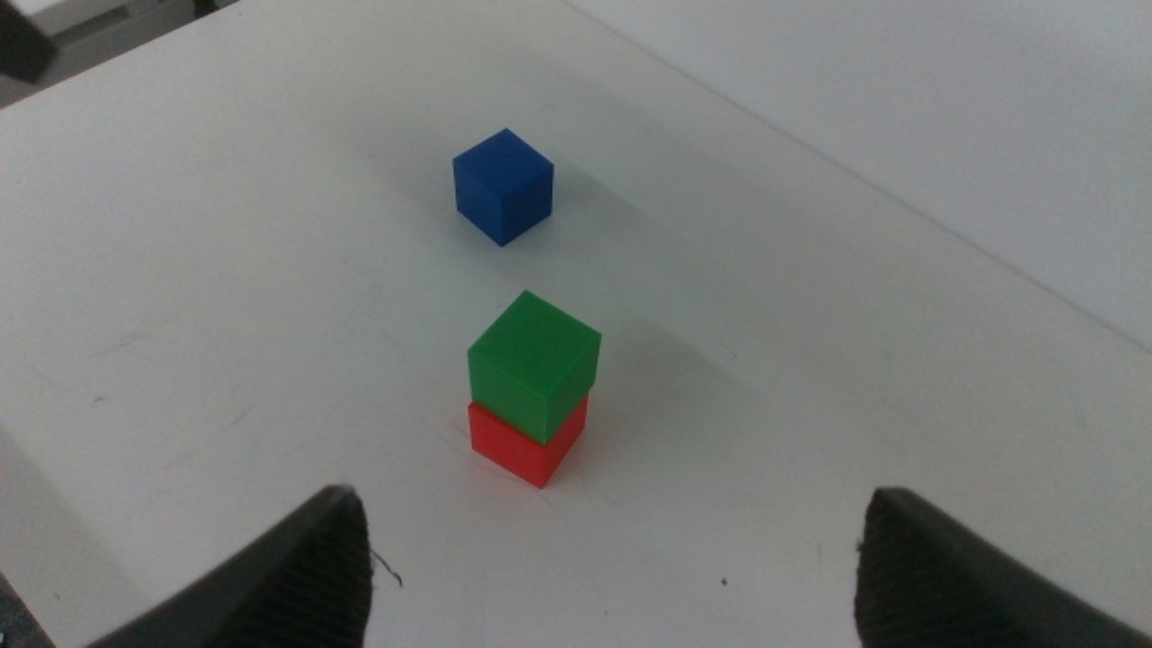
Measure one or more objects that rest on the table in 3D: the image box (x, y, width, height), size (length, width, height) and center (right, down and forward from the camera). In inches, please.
1. blue cube: [454, 130, 100, 117]; [2.0, 2.0, 2.3]; [-2.0, -3.5, 22.6] in

